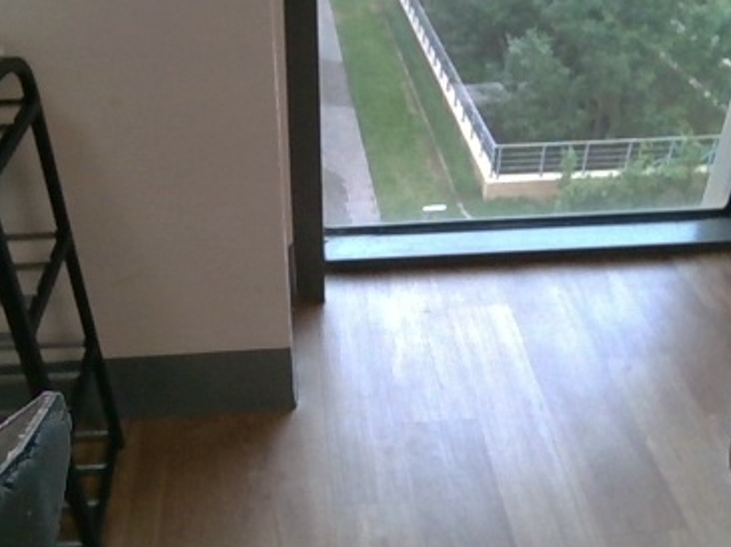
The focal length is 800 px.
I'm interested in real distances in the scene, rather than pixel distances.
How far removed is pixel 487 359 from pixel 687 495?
0.32 meters

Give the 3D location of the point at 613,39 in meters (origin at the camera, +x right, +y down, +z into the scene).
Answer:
(0.390, -0.369, 1.253)

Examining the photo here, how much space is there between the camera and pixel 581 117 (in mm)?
1329

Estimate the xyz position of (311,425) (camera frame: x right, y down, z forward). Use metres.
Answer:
(-0.073, 0.204, 1.076)

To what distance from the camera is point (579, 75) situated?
1281 mm

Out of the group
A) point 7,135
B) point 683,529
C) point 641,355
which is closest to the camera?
point 7,135

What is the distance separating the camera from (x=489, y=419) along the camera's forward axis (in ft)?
3.59

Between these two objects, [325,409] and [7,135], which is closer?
[7,135]

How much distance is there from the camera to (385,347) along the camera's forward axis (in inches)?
47.62

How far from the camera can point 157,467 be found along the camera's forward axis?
1007mm

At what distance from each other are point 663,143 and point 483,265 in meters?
0.37

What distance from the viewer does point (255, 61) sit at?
0.78m

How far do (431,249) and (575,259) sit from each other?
25.0 centimetres

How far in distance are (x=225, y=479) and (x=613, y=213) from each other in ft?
2.79

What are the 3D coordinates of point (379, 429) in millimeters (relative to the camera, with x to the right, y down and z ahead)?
(18, 208, 1074)

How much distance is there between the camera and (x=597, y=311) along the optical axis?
1292 millimetres

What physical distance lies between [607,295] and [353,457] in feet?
1.79

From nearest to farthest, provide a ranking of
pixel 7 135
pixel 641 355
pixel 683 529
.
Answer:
pixel 7 135 < pixel 683 529 < pixel 641 355

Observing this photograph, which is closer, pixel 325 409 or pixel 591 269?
pixel 325 409

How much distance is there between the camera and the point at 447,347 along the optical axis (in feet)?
3.98

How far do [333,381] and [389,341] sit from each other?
0.398 ft

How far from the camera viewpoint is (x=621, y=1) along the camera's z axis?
1217 mm
